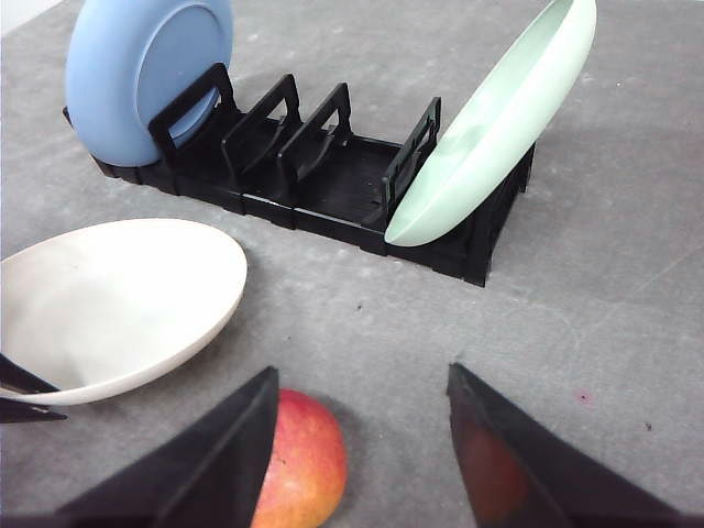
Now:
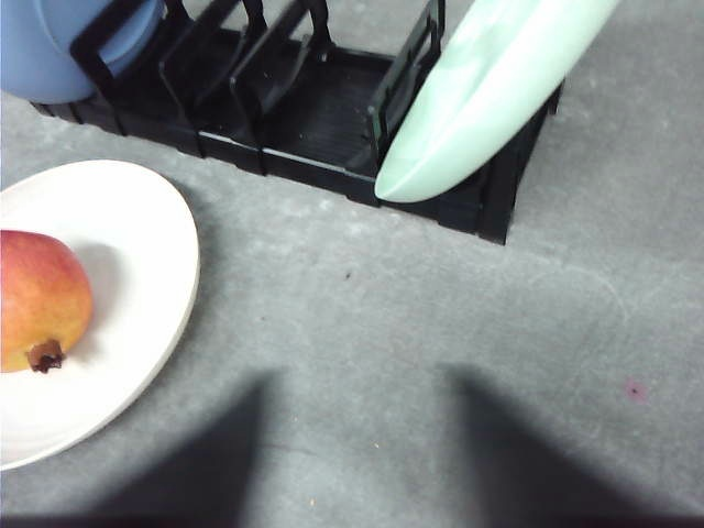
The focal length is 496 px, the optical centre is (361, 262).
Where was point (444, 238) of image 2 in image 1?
[437, 280]
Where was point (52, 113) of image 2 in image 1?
[116, 175]
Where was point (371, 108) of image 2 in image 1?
[384, 178]
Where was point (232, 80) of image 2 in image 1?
[279, 155]
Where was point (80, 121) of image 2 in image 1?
[140, 182]
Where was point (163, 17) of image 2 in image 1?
[215, 106]
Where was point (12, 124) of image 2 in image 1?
[80, 182]
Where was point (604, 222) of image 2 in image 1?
[561, 273]
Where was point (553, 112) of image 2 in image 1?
[523, 191]
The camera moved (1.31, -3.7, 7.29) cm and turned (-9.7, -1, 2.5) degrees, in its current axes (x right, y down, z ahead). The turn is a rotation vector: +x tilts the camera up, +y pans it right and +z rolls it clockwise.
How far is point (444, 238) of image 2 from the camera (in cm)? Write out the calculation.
Same point in image 1: (437, 280)
Lens distortion: small
Without the rotation = (437, 280) rotated by (9.7, 1, -2.5) degrees = (445, 192)
Disparity in y = 192 - 238 = -46 px
Pixels from centre = 192 - 262 = -70 px
Depth = (focal length * move down - pixels from centre * move ahead) / disparity = (496 * (-3.7) - (-70) * 7.29) / (-46) = (-1835.2 - (-510.3)) / (-46) = -1324.9 / (-46) = 28.8 cm
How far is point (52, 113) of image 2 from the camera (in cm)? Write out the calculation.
Same point in image 1: (116, 175)
Lens distortion: small
Without the rotation = (116, 175) rotated by (9.7, 1, -2.5) degrees = (111, 97)
Disparity in x = 111 - 52 = 59 px
Pixels from centre = 111 - 361 = -250 px
Depth = (focal length * move right - pixels from centre * move ahead) / disparity = (496 * 1.31 - (-250) * 7.29) / 59 = (649.76 - (-1822.5)) / 59 = 2472.26 / 59 = 41.9 cm
